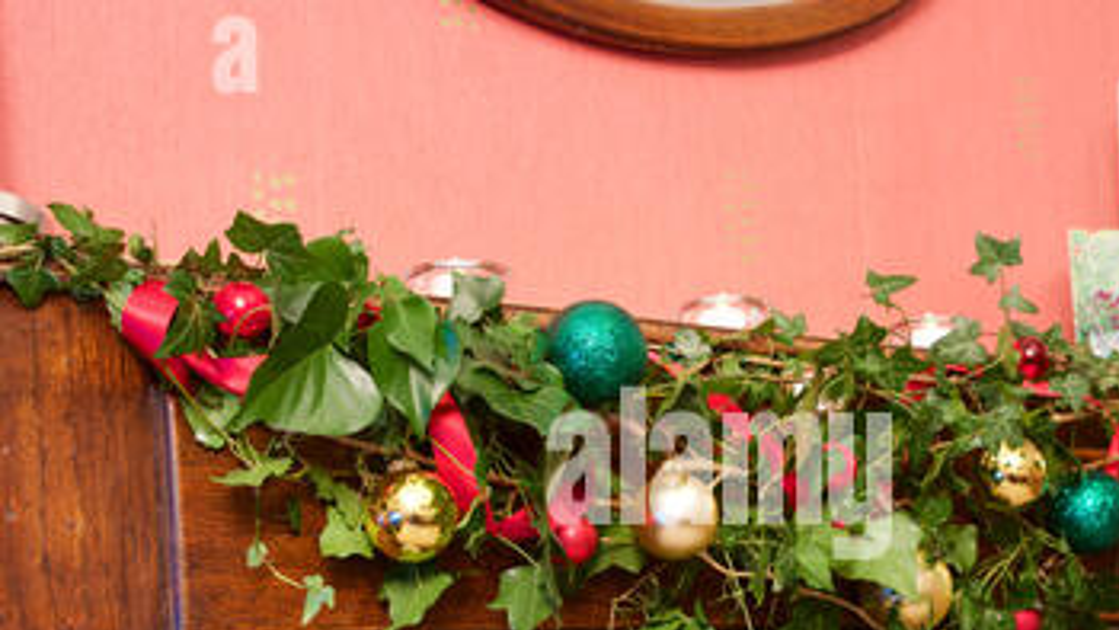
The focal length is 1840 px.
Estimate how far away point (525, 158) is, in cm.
160.3
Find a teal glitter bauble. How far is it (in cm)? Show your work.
Position in the image: (596, 350)
Endpoints: (577, 305), (615, 398)
Apparent size = sqrt((615 - 577)**2 + (398 - 305)**2) = 100 px
Real size ~ 7.0 cm
Distance = focal length * real size / apparent size = 1840 * 7.0 / 100 = 128.8 cm
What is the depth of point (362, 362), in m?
1.27
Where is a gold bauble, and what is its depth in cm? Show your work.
Position in the image: (679, 516)
Endpoints: (676, 561), (682, 468)
Apparent size = sqrt((682 - 676)**2 + (561 - 468)**2) = 93 px
Real size ~ 6.6 cm
Distance = focal length * real size / apparent size = 1840 * 6.6 / 93 = 130.6 cm
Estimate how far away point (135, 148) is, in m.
1.45
